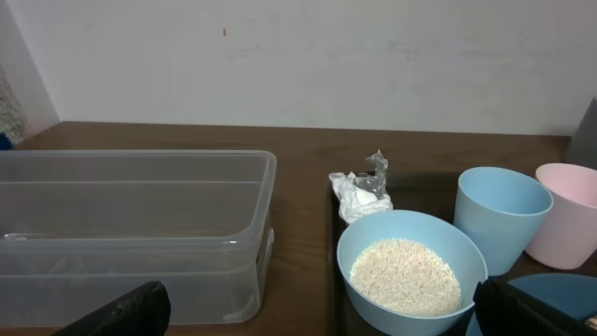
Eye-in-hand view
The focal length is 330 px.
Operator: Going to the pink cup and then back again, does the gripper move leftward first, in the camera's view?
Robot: No
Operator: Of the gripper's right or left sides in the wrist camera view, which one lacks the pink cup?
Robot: Left
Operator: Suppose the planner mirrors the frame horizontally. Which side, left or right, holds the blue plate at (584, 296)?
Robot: Left
